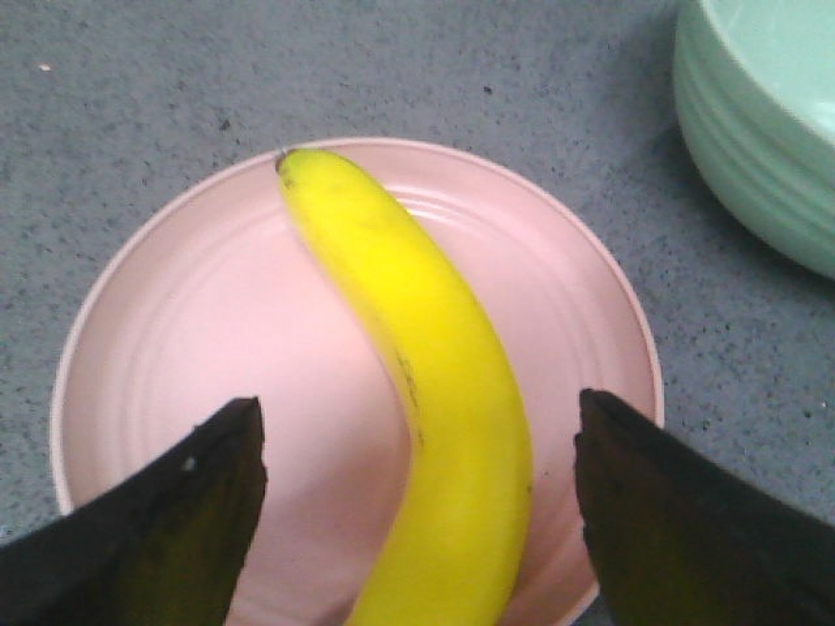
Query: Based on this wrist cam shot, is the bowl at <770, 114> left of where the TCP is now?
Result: No.
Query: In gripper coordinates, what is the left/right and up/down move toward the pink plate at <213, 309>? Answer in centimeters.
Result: 7.4 cm to the left and 2.0 cm down.
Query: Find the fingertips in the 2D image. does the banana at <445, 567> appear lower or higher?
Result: Lower.
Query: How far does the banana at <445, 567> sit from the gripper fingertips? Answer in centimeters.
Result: Around 6.0 cm.
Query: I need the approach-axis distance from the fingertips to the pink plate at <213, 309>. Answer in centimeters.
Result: Around 12.6 cm.
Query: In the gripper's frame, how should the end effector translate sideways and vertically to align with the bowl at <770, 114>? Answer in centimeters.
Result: 10.6 cm to the right and 5.2 cm up.
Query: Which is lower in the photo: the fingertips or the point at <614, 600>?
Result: The point at <614, 600>.
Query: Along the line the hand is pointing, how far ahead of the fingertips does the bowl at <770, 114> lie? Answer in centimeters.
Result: Around 9.8 cm.
